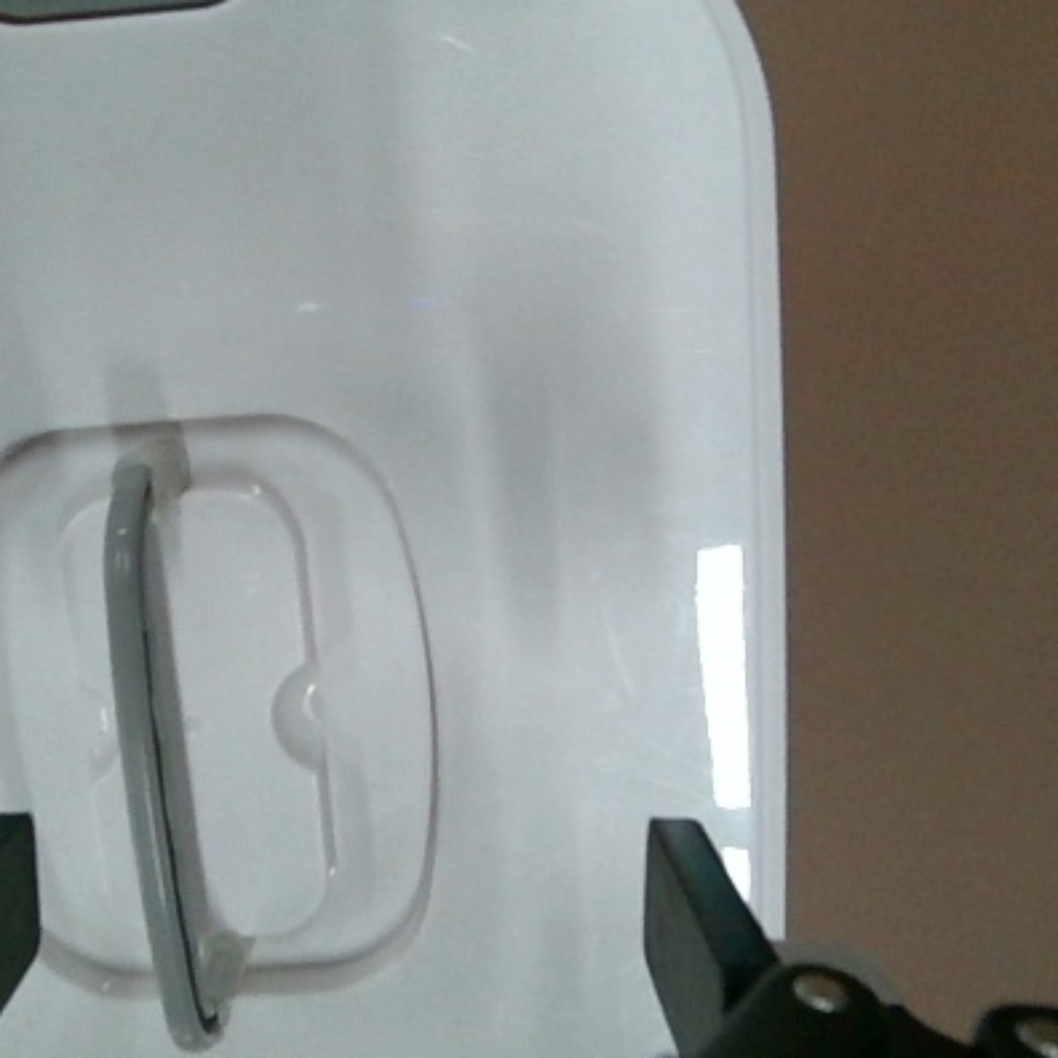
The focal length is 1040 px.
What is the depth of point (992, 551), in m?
0.35
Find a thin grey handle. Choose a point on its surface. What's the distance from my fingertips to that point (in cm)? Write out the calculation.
Where the fingertips would meet: pixel (341, 873), depth ≈ 16.4 cm
Thin grey handle: pixel (180, 957), depth ≈ 18.7 cm
Forward = object depth - fingertip depth = 18.7 - 16.4 = 2.3 cm
Right of the fingertips ≈ -3.1 cm
Down from the fingertips ≈ 2.4 cm
Straight-line distance = √(forward² + right² + down²) = √(2.3² + (-3.1)² + 2.4²) = 4.5 cm
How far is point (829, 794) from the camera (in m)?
0.37
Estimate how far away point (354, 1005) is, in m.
0.22
